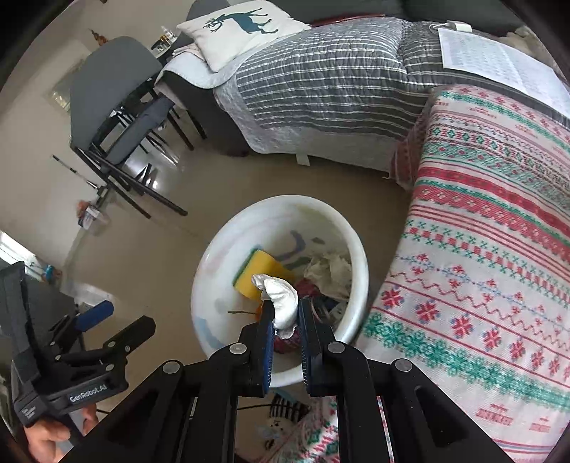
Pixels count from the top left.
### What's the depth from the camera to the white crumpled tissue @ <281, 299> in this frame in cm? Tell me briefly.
I'd estimate 11.4 centimeters.

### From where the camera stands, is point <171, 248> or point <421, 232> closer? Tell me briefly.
Point <421, 232> is the nearer one.

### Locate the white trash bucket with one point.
<360, 264>

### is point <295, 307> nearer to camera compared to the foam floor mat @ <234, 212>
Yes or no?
I can't tell, because I don't see any foam floor mat.

